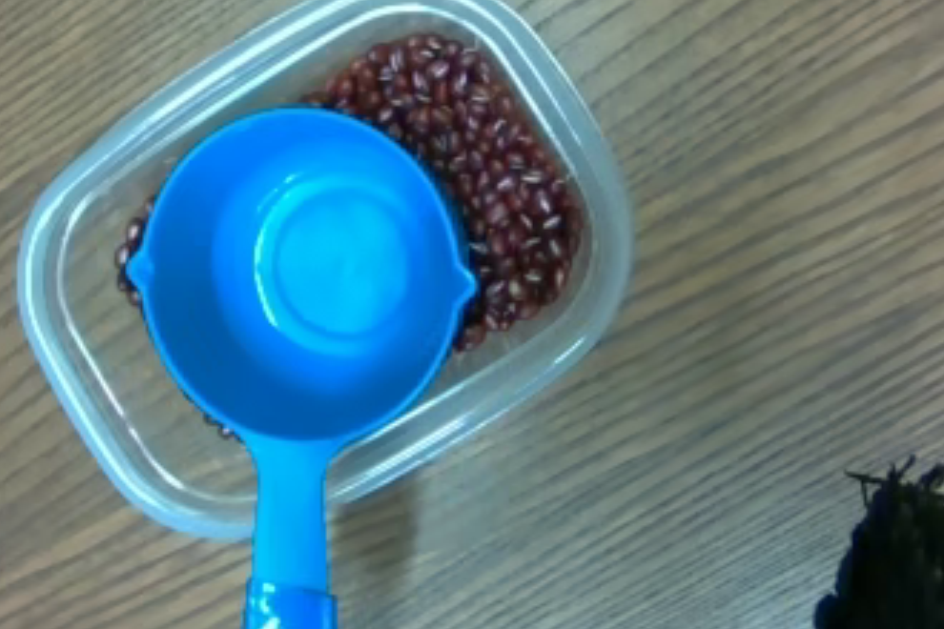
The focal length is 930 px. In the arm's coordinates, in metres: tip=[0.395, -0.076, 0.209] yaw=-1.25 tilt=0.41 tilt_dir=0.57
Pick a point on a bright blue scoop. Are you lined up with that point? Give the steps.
Bright blue scoop: at (304, 264)
Spot straight below the gripper: (471, 312)
Error right in the image ~ -0.050 m
Error up in the image ~ 0.008 m
Image right, in the arm's axes = (cos(yaw), sin(yaw)) = (cos(-1.25), sin(-1.25)) = (0.315, -0.949)
Image up, in the arm's axes = (-sin(yaw), cos(yaw)) = (0.949, 0.315)
Move = error right * image right + error up * image up = -0.050 * (0.315, -0.949) + 0.008 * (0.949, 0.315) = (-0.008, 0.050) m
New position = tip + move = (0.395, -0.076) + (-0.008, 0.050) = (0.387, -0.026) m
Length of the move = sqrt((-0.008)**2 + 0.050**2) = 0.051 m
Lined up (within 0.02 m)? 0.051 >= 0.02, so no
